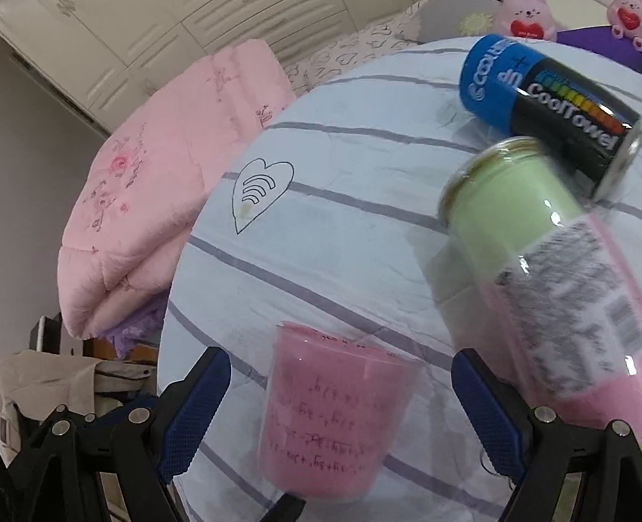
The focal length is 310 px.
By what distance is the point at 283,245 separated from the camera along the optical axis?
207 millimetres

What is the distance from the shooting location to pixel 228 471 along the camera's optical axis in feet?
0.520

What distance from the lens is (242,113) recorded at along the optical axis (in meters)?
0.730

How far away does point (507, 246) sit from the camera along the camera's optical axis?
9.5 centimetres

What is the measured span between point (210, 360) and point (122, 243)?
0.700 meters

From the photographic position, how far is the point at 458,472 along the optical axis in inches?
4.41

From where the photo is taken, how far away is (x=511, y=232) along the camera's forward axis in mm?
94

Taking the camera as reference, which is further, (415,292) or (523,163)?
(415,292)

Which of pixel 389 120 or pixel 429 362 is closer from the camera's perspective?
pixel 429 362

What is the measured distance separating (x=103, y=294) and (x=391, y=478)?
88.1 centimetres

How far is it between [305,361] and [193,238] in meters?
0.199

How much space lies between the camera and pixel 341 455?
9.5cm

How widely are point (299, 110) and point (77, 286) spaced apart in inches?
31.62

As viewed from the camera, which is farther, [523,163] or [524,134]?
[524,134]

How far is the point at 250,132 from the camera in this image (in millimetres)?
681

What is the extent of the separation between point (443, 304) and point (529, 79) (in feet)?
0.437

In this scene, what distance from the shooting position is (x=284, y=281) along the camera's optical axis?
19.5cm

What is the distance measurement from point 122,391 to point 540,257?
0.803 metres

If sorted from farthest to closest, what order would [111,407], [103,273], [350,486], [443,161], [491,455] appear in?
[103,273]
[111,407]
[443,161]
[350,486]
[491,455]

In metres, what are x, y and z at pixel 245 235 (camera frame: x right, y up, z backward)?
(-0.056, 0.019, -0.227)

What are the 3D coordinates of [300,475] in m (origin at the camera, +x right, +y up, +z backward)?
(-0.009, -0.079, -0.095)

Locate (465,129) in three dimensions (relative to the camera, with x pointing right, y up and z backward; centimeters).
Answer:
(9.8, 9.1, -18.3)

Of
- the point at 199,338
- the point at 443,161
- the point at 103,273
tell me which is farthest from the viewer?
the point at 103,273
